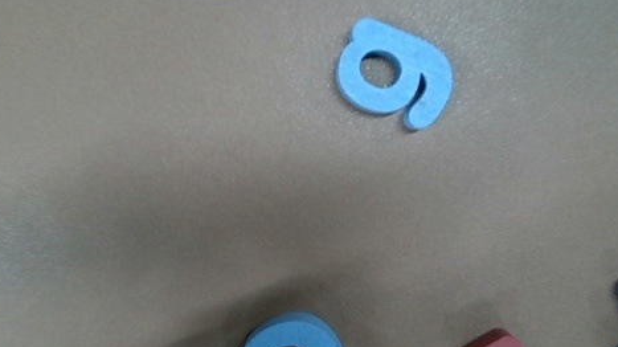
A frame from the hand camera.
Prompt: Would the thick blue g-shaped letter at (x=422, y=86) make it through a 7 centimetres-wide passage?
Response: Yes.

